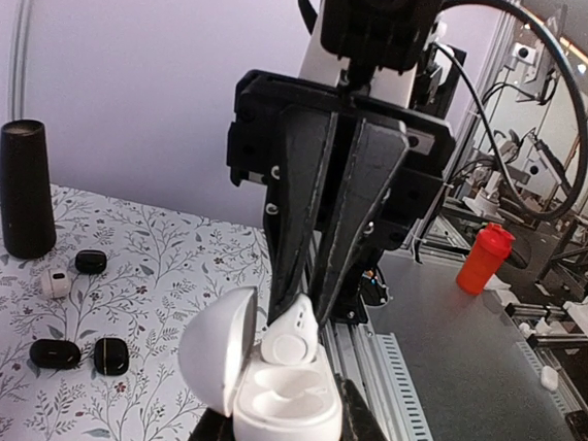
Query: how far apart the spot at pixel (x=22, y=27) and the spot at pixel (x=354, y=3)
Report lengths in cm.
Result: 81.6 cm
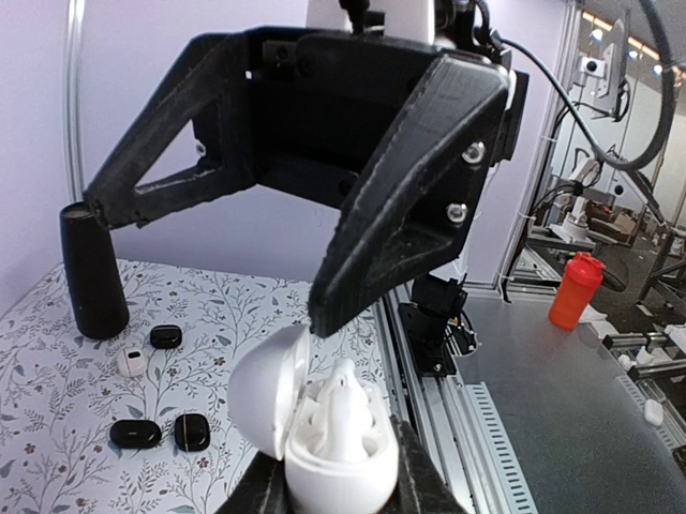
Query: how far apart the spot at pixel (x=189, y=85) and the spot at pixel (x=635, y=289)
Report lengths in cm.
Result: 399.6 cm
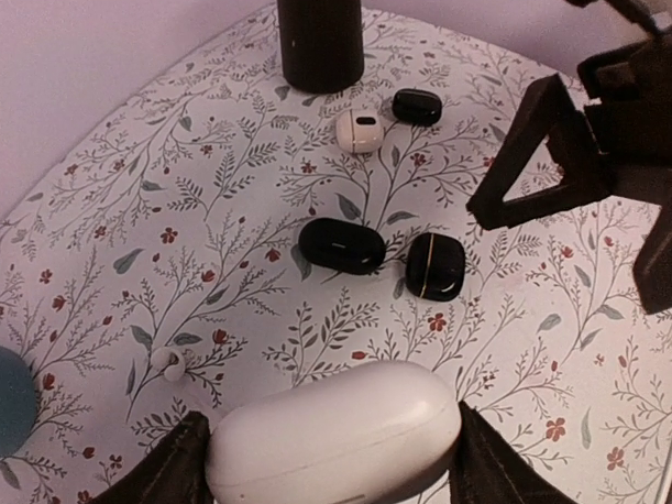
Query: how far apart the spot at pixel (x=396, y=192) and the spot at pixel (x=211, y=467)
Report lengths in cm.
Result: 28.5 cm
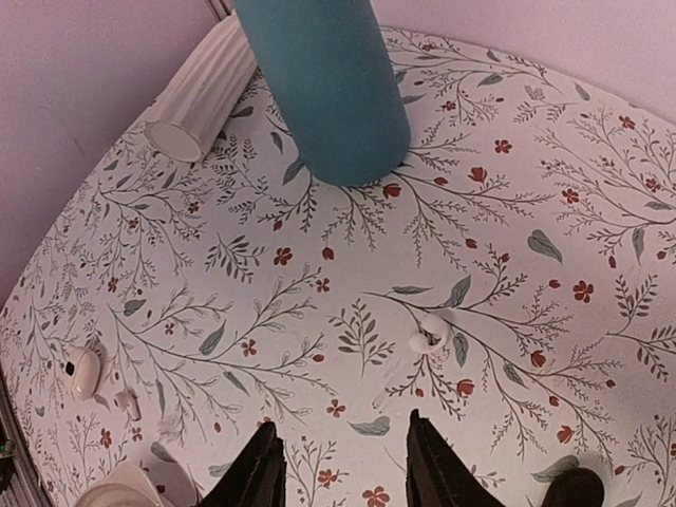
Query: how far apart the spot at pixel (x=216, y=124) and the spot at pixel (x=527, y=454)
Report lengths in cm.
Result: 40.8 cm
